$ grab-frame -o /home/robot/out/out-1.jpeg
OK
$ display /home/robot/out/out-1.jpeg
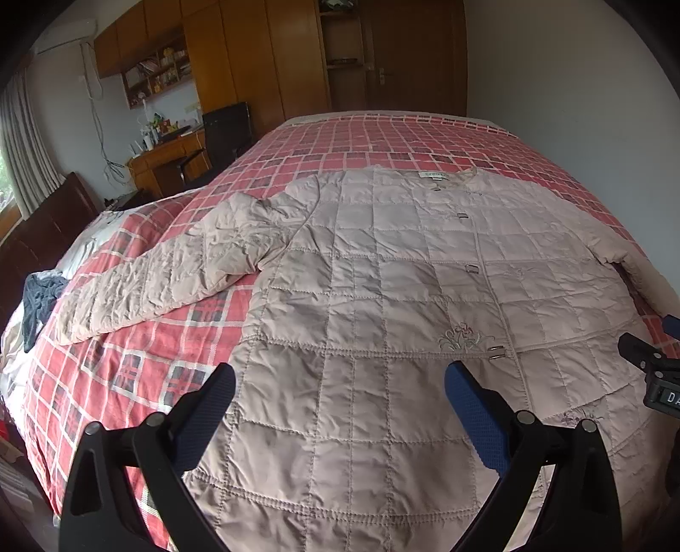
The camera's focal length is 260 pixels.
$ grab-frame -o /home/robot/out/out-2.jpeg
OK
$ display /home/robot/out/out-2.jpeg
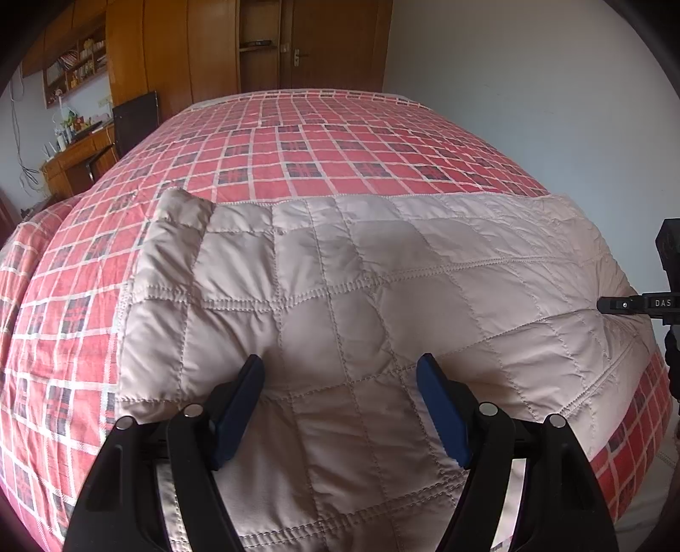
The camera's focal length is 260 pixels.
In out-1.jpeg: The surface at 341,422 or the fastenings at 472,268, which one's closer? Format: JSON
{"estimate": "surface at 341,422"}
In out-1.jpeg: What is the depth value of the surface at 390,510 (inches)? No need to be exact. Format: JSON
{"estimate_in": 4}
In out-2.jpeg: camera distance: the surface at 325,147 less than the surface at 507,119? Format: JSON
{"estimate": true}
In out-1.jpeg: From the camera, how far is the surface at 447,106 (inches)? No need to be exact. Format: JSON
{"estimate_in": 79}
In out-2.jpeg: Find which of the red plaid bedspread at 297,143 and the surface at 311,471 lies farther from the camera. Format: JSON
{"estimate": "red plaid bedspread at 297,143"}
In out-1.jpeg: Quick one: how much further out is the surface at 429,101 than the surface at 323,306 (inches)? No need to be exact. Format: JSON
{"estimate_in": 70}
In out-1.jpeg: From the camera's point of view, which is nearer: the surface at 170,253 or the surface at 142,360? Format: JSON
{"estimate": "surface at 142,360"}
